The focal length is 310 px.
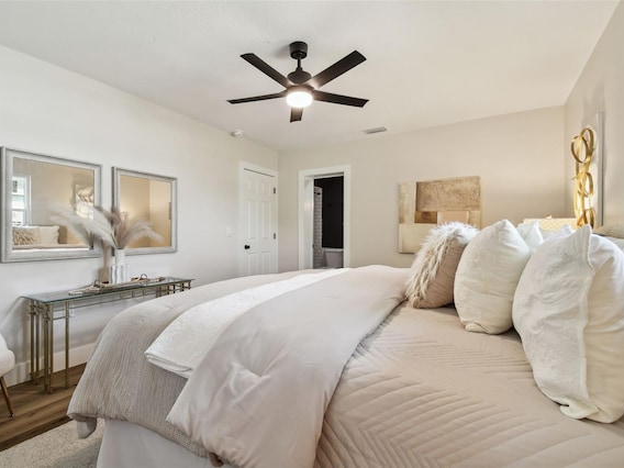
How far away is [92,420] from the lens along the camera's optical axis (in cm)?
136

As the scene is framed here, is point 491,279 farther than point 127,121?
No

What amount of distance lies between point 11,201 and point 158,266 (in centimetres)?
132

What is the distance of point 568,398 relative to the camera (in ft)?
2.34

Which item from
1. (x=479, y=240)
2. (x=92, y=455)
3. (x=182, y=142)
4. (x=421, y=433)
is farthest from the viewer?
(x=182, y=142)

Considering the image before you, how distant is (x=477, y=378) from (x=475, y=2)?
209 centimetres

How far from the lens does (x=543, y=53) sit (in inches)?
95.0

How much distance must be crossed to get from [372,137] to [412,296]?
3.21 m

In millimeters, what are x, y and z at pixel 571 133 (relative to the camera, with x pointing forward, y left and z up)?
(3035, -2407, 936)

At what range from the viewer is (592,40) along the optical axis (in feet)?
7.37

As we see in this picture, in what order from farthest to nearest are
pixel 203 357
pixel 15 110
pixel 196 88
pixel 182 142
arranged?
pixel 182 142 → pixel 196 88 → pixel 15 110 → pixel 203 357

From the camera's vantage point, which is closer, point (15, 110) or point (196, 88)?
point (15, 110)

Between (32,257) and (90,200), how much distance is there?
2.07 feet

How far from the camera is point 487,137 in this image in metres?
3.66

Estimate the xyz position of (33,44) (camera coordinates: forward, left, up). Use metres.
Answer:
(2.15, 2.01, 1.37)

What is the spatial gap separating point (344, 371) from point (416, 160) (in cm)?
362

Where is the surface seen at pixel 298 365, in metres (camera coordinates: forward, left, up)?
(0.87, 0.04, -0.37)

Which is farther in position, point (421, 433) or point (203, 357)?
point (203, 357)

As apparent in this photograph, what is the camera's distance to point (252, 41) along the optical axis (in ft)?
7.07

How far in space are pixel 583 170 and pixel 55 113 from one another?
13.5 feet

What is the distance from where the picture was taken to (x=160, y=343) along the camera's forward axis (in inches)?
44.9

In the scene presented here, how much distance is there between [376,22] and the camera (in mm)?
2012

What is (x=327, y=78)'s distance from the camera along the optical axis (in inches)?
85.3
